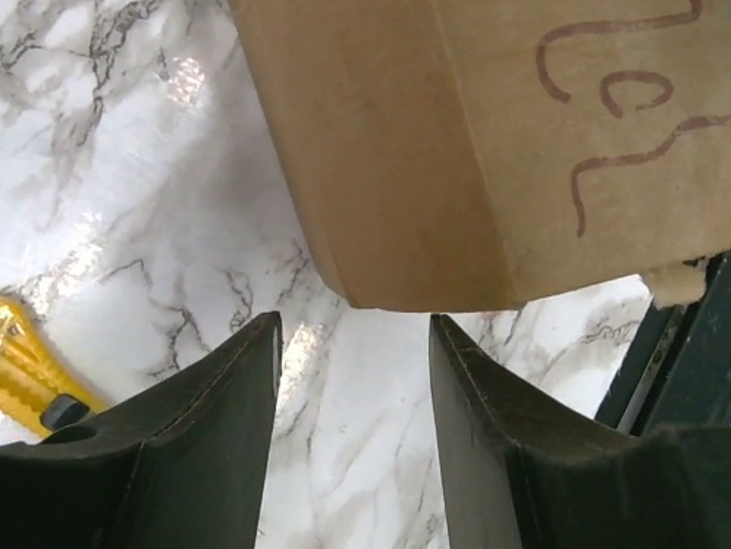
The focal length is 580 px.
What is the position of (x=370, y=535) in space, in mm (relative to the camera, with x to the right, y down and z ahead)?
(3, 127, 283)

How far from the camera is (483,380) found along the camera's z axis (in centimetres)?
9.8

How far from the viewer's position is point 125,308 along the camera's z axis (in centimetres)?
23.7

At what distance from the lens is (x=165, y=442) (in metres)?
0.071

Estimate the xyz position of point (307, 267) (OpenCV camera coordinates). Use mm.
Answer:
(-26, -3, 263)

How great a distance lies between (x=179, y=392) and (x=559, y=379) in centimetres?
26.4

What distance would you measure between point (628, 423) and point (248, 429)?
0.296 metres

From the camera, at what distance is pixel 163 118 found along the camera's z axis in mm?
237

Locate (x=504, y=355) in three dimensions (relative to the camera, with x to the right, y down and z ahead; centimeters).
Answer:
(7.3, 4.3, 30.2)

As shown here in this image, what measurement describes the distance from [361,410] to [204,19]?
188 mm

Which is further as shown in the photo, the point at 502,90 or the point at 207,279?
the point at 207,279

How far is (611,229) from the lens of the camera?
5.09 inches

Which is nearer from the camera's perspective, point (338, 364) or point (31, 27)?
point (31, 27)

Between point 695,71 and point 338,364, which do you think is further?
point 338,364

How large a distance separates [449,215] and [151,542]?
102 millimetres

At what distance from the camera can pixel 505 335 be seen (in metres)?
0.302

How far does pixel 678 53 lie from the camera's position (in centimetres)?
11.9

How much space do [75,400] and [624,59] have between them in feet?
0.717

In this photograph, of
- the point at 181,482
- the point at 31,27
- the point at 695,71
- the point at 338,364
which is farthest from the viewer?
the point at 338,364

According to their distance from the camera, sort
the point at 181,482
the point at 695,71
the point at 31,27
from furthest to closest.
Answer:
the point at 31,27, the point at 695,71, the point at 181,482

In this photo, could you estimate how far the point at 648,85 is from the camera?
0.122 metres

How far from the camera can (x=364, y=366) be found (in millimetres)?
276

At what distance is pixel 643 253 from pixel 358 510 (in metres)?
0.203
